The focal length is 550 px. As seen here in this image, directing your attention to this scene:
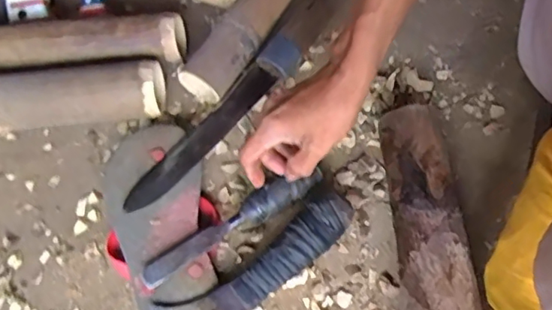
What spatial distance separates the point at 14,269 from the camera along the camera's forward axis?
568 mm

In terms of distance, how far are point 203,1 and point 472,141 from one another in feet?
1.145

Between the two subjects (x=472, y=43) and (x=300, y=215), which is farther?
(x=472, y=43)

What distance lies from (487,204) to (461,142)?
0.075m

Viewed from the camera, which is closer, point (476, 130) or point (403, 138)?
point (403, 138)

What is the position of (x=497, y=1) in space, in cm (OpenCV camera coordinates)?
(27.0, -18.6, 66.8)

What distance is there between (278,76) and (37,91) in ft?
0.816

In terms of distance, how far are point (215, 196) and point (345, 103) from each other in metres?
0.199

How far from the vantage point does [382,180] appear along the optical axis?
1.909 feet

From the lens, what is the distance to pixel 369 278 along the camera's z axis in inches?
21.13

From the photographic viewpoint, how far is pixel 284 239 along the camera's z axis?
52.6 cm

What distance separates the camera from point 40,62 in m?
0.633

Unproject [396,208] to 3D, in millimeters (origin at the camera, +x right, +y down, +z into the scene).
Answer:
(114, 50, 513)

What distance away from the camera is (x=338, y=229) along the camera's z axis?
53.4cm

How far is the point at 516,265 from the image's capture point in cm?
44.2

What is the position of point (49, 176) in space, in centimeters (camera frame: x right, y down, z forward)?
(-24.1, 2.3, 61.3)

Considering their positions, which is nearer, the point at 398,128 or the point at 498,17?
the point at 398,128

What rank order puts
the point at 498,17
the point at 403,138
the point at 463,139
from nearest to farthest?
1. the point at 403,138
2. the point at 463,139
3. the point at 498,17

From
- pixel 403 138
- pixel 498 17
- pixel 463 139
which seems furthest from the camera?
pixel 498 17

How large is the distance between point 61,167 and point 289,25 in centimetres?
29.5

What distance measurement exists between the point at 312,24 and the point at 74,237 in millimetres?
342

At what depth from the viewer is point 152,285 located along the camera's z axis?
1.741 feet

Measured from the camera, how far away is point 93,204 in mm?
592
